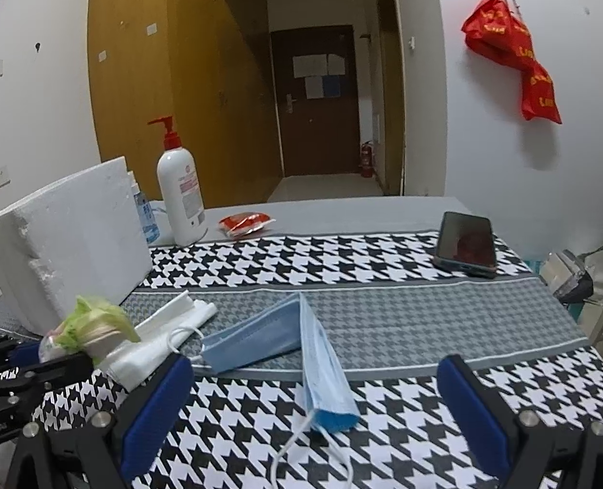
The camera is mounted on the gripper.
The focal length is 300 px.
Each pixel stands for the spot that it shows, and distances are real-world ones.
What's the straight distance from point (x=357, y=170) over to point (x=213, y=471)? 396.5cm
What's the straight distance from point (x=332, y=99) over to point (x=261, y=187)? 161.5cm
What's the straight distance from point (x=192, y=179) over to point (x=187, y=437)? 36.1cm
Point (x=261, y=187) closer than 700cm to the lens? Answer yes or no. yes
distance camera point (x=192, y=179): 42.2cm
